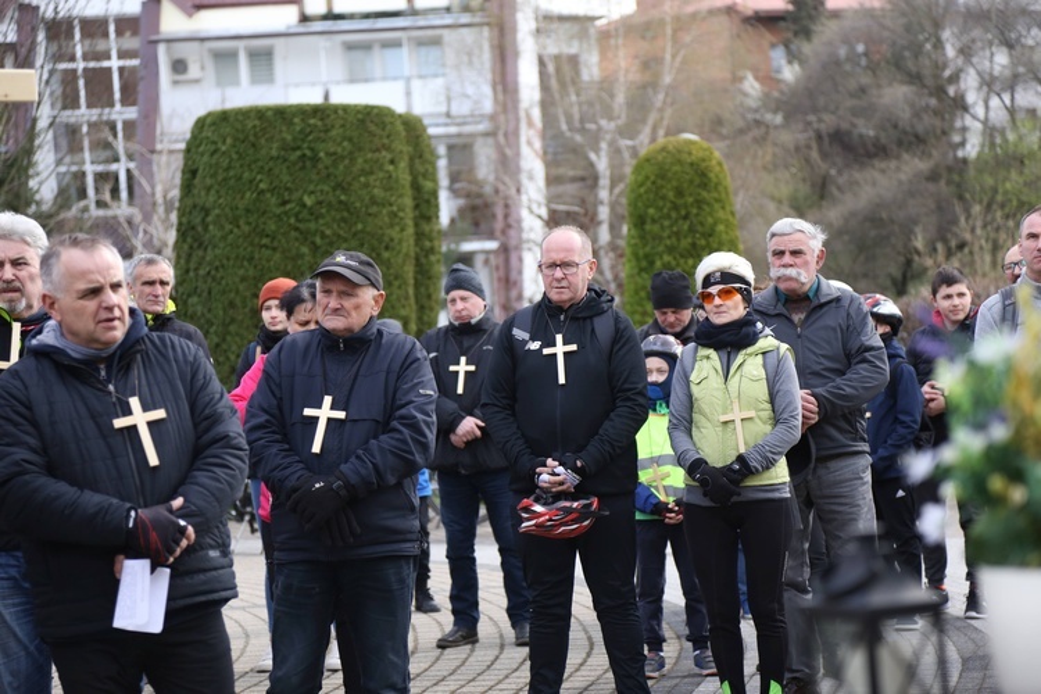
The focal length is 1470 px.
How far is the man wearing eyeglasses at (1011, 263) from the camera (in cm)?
936.7
